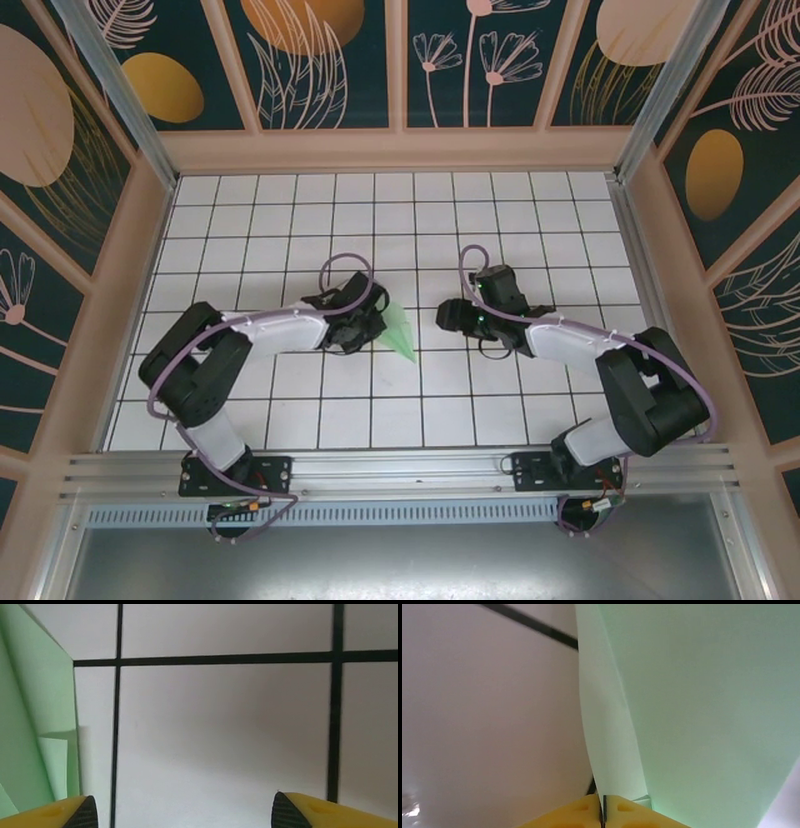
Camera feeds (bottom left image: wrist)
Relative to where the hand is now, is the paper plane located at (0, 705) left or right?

left

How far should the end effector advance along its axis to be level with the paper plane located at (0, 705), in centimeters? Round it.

10

